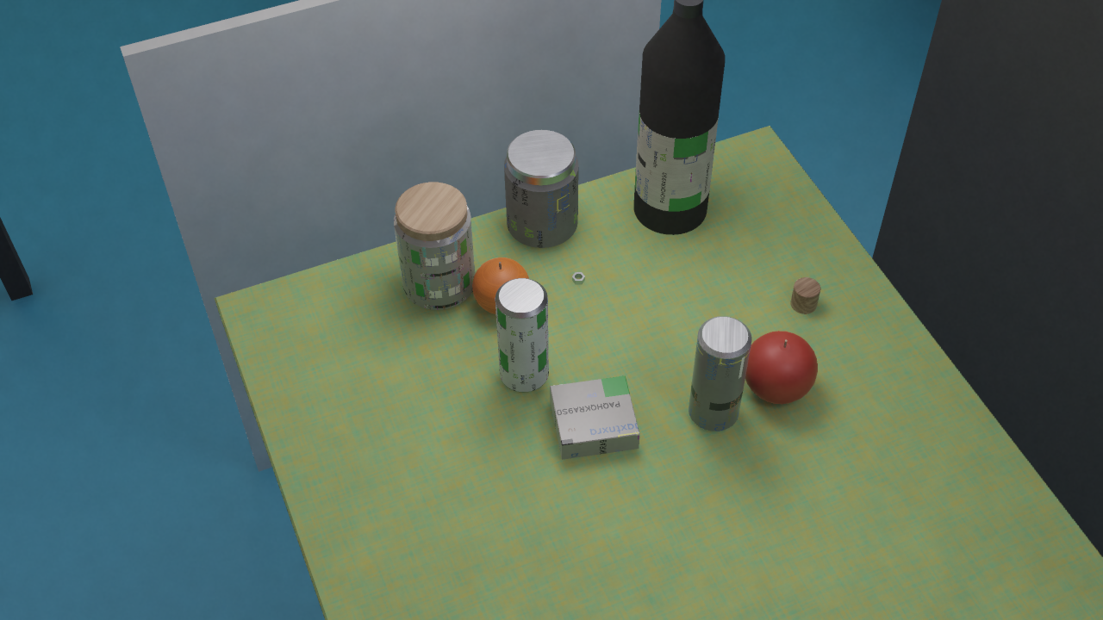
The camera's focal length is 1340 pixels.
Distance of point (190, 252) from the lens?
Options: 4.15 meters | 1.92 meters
1.92 meters
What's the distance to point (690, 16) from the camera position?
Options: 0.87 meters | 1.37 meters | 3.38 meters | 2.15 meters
1.37 meters
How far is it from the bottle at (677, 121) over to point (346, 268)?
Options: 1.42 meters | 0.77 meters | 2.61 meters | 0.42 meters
0.42 meters
